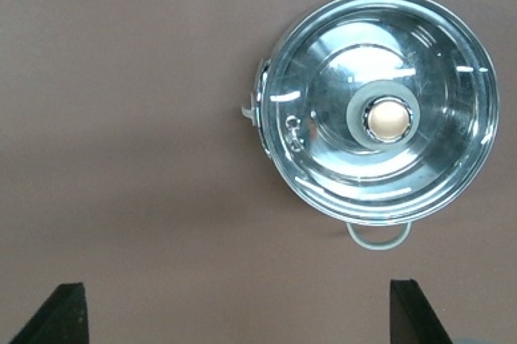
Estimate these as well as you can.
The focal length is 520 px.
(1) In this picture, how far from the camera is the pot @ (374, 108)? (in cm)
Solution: 47.3 centimetres
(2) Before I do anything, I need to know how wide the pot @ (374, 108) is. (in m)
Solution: 0.246 metres
